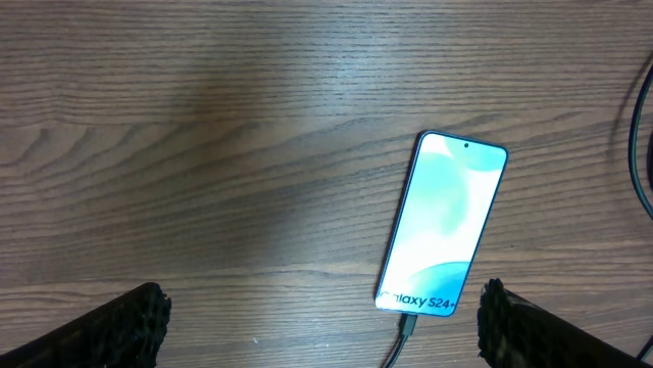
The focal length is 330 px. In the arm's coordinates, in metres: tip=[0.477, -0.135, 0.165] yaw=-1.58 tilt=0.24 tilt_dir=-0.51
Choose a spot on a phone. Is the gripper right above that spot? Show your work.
Phone: at (456, 163)
Where the gripper would land: (300, 175)
Gap right in the picture ≈ 0.122 m
Gap up in the picture ≈ 0.010 m
Picture right, in the arm's axes = (cos(yaw), sin(yaw)) = (cos(-1.58), sin(-1.58)) = (-0.009, -1.000)
Picture up, in the arm's axes = (-sin(yaw), cos(yaw)) = (1.000, -0.009)
Move = gap right × picture right + gap up × picture up = 0.122 × (-0.009, -1.000) + 0.010 × (1.000, -0.009) = (0.009, -0.122) m
New position = tip + move = (0.477, -0.135) + (0.009, -0.122) = (0.486, -0.257) m
Length of the move = √(0.009² + (-0.122)²) = 0.122 m
Lined up (within 0.02 m)? 0.122 ≥ 0.02, so no
